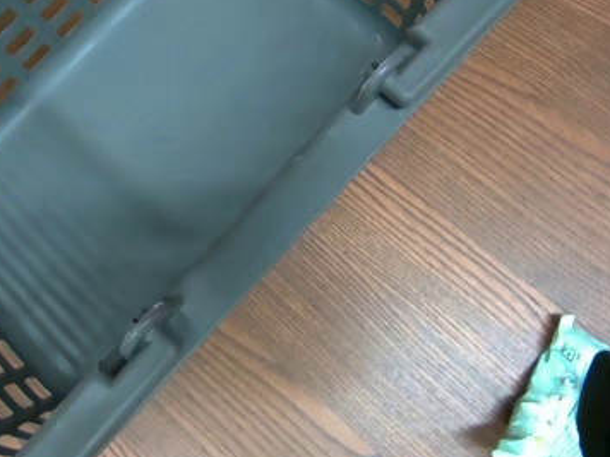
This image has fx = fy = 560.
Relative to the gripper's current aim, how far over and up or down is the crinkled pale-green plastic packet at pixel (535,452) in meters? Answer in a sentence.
Adjust 0.18 m to the right and 0.23 m down.
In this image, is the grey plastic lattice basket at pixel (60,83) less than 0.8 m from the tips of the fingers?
yes
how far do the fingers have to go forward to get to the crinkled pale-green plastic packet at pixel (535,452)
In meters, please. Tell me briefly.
Roughly 0.17 m.
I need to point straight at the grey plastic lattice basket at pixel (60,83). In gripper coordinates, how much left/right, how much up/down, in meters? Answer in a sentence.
To line the gripper up with the grey plastic lattice basket at pixel (60,83) in its own frame, it should move 0.15 m to the left and 0.05 m down.
